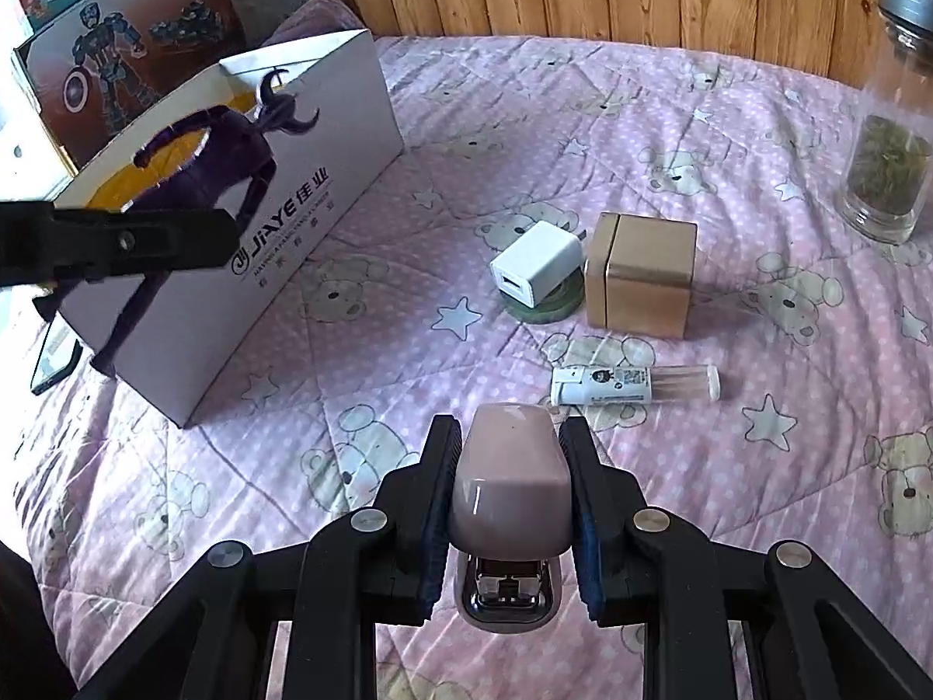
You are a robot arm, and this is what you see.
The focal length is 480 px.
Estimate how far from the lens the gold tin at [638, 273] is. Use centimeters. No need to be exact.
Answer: 21 centimeters.
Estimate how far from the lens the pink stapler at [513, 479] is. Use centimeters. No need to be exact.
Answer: 9 centimeters.
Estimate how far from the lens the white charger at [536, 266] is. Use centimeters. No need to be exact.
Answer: 25 centimeters.
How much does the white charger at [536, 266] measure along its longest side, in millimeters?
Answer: 50 millimeters.
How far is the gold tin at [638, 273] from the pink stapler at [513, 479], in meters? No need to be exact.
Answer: 0.15 meters.
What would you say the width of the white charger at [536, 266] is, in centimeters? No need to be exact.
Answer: 3 centimeters.
